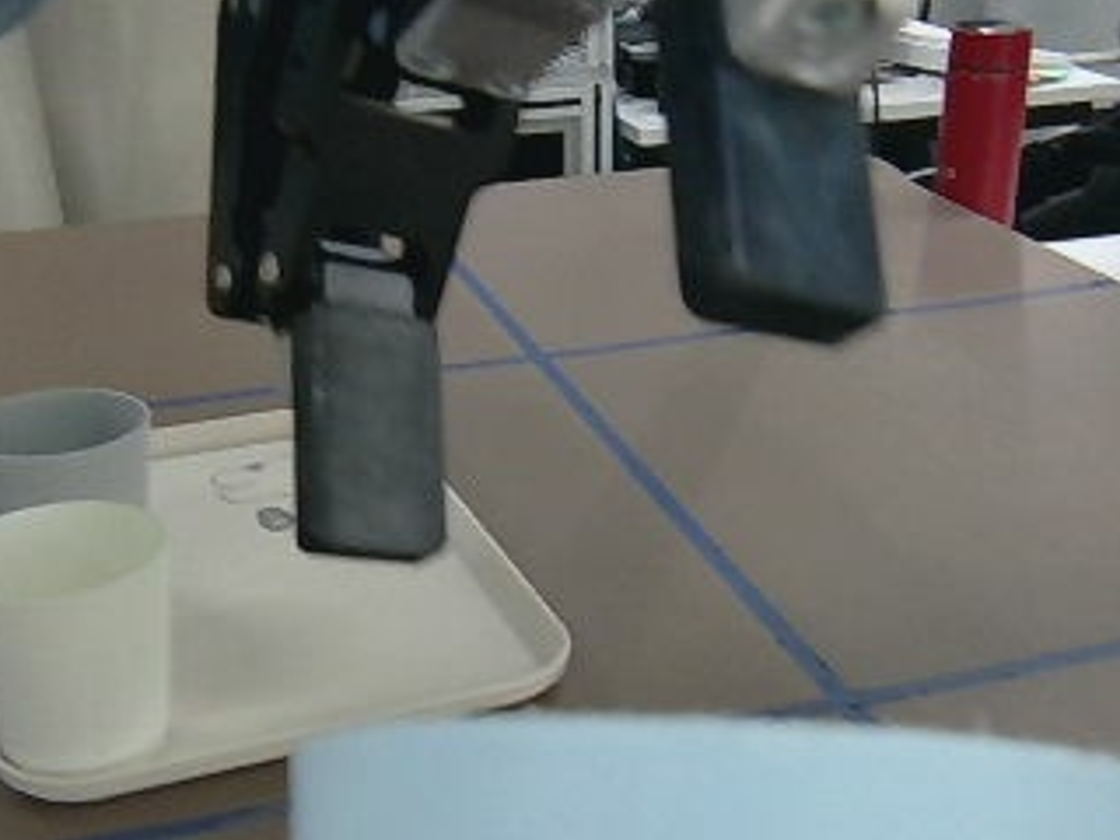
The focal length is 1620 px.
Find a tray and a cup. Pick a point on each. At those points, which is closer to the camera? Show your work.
Tray: at (299, 645), depth ≈ 66.1 cm
Cup: at (57, 586), depth ≈ 58.6 cm
Comparison: 58.6 < 66.1
Closer: cup
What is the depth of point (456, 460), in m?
0.830
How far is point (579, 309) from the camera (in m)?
1.037
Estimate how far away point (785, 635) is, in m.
0.663
